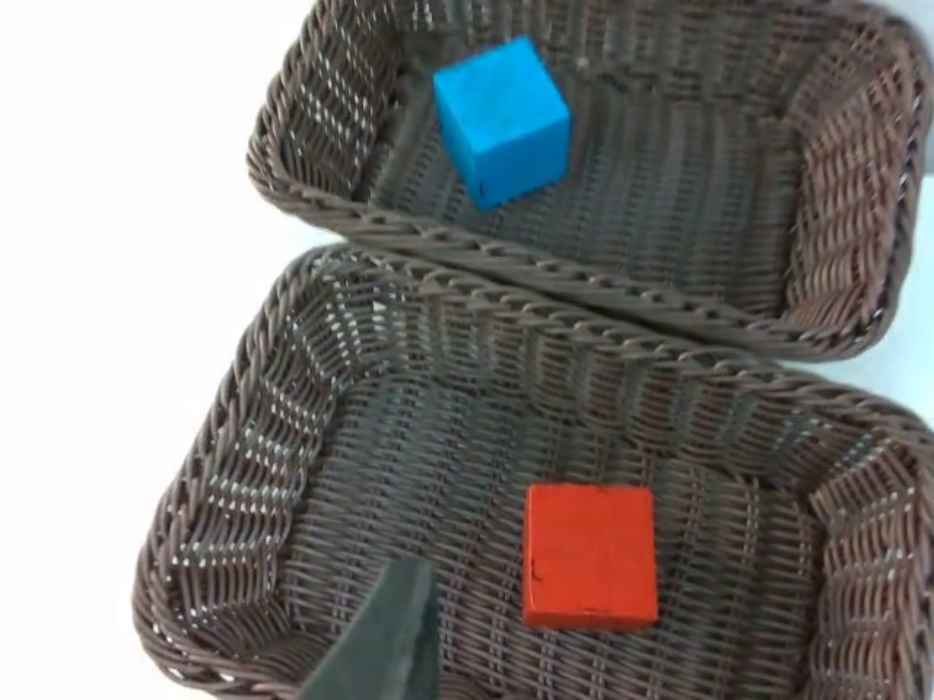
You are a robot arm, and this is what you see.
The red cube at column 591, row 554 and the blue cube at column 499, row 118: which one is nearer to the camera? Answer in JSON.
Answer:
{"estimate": "red cube"}
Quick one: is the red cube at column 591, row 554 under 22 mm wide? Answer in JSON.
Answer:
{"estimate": false}
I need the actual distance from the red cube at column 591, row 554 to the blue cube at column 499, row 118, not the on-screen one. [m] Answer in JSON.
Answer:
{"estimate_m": 0.202}
